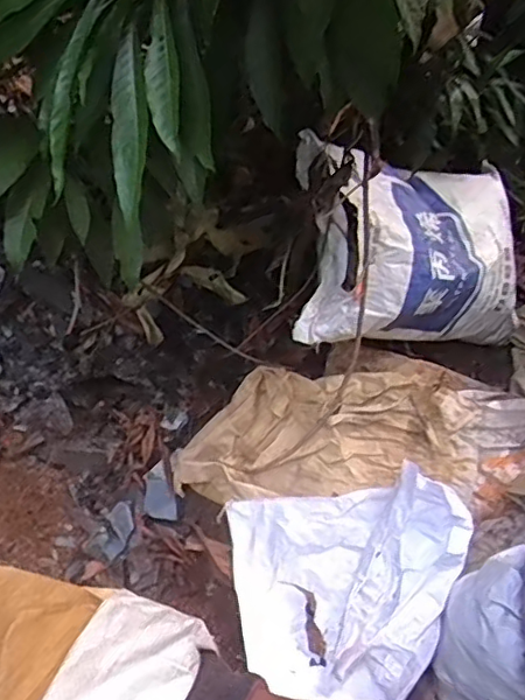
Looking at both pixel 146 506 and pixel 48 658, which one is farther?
pixel 146 506

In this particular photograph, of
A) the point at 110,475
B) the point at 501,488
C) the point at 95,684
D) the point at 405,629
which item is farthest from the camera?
the point at 110,475

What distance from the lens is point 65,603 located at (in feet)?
1.889

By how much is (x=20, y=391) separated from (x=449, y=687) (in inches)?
40.55

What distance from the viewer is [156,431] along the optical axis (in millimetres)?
1547

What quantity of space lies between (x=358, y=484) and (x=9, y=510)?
735mm

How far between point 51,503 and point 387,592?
28.77 inches

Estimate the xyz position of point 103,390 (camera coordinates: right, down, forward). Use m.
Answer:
(-0.371, 0.094, 1.555)

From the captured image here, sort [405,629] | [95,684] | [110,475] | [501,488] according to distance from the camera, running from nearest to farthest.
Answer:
1. [95,684]
2. [405,629]
3. [501,488]
4. [110,475]

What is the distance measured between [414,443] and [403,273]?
14.09 inches

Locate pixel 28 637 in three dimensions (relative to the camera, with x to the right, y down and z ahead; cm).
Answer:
(-19.3, 23.8, 55.0)

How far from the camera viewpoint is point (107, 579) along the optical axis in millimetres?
1406

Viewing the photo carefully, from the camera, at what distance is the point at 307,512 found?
1371 mm

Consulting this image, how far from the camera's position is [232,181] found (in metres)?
1.696

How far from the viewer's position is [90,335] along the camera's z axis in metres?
1.423

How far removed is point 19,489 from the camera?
1421 mm

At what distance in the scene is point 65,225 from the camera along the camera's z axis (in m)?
1.145

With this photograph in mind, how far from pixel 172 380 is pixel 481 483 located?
717mm

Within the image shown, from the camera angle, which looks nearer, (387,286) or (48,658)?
(48,658)

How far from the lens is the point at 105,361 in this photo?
1447 millimetres

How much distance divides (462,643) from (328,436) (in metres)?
0.462

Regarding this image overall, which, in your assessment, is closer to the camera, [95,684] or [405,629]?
[95,684]

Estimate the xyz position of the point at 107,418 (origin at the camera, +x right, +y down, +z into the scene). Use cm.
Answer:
(-36.1, 16.0, 156.0)
